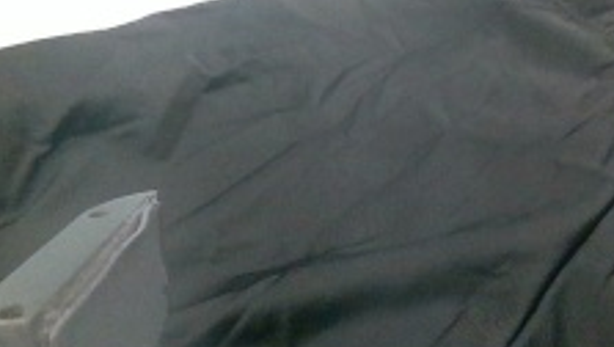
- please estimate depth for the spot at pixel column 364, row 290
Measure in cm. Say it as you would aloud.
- Fifteen centimetres.
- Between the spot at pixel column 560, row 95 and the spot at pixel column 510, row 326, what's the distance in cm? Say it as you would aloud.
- Nine centimetres.
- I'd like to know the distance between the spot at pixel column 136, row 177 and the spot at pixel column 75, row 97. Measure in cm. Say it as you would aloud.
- Four centimetres.
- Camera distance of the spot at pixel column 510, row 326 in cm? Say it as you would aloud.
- Fourteen centimetres.
